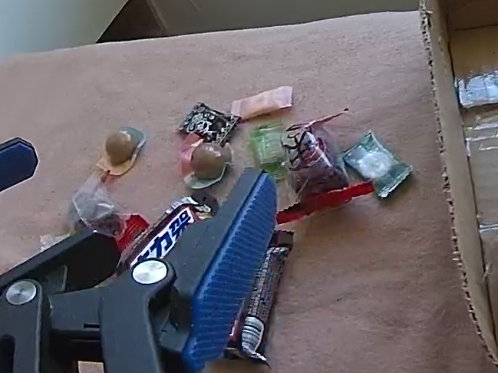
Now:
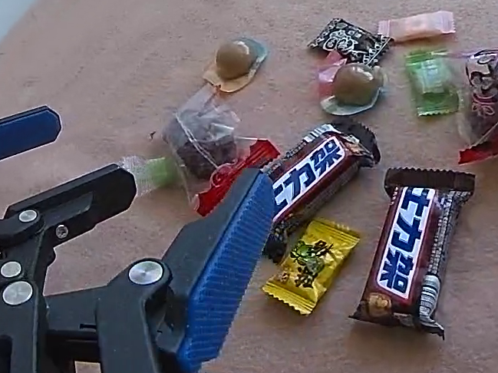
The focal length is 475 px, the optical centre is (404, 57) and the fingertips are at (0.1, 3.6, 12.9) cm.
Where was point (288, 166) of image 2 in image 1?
[153, 234]
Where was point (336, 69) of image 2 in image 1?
[193, 149]
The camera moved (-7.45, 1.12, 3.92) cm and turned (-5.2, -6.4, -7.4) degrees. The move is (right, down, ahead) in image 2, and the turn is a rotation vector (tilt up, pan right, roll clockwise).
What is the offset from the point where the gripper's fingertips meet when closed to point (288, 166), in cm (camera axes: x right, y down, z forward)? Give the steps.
Same point in image 1: (153, 234)
Lens distortion: too large to triangulate
Estimated depth ≈ 21.7 cm
Right of the camera ≈ -5.5 cm
Down from the camera ≈ 5.2 cm
Offset = (right, down, depth) − fingertips = (-5.5, 5.2, 21.7) − (0.1, 3.6, 12.9) = (-5.6, 1.6, 8.8) cm
If I closed now, would that point be between the fingertips? no
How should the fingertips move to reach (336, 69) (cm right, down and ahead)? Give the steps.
Same point in image 1: (193, 149)
Lens distortion: too large to triangulate
Estimated depth ≈ 27.4 cm
Right of the camera = (x − centre x) × depth / focal length = (336 − 404) × 27.4 / 475 = -3.9 cm
Down from the camera = (y − centre y) × depth / focal length = (69 − 57) × 27.4 / 475 = 0.7 cm
Offset = (right, down, depth) − fingertips = (-3.9, 0.7, 27.4) − (0.1, 3.6, 12.9) = (-4.0, -2.9, 14.5) cm
If I closed now, would that point be between the fingertips? no
